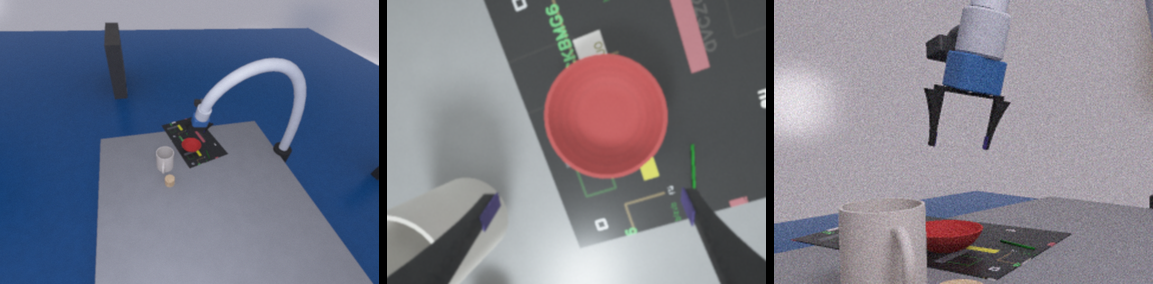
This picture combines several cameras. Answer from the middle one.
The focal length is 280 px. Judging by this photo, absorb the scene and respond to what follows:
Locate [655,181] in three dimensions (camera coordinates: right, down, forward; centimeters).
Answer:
(7.2, 3.6, 24.3)

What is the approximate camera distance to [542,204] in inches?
10.76

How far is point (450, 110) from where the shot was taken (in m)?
0.278

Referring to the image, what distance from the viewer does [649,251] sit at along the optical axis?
0.257 m

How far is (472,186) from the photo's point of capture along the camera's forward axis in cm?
26.7

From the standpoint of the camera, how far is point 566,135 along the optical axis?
24.1cm

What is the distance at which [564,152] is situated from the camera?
23.3 centimetres

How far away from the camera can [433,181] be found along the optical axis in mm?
295

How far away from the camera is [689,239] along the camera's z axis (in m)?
0.246

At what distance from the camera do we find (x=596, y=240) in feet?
0.870
